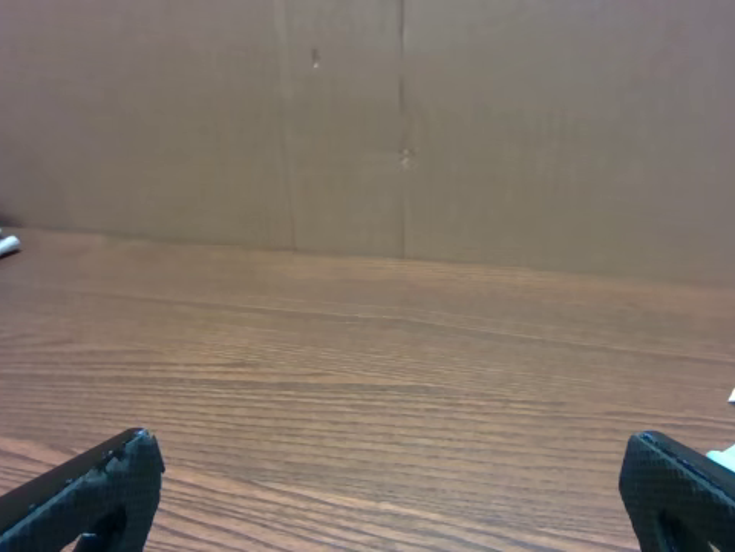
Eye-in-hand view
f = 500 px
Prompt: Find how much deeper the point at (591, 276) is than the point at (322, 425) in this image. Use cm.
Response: 21.5

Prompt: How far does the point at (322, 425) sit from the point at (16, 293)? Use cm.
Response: 42.9

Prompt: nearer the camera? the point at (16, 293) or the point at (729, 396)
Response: point at (729, 396)

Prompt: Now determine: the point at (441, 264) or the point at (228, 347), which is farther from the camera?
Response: point at (441, 264)

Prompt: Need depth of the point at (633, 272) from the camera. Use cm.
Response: 57.5

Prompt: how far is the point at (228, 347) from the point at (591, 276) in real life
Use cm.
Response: 42.0

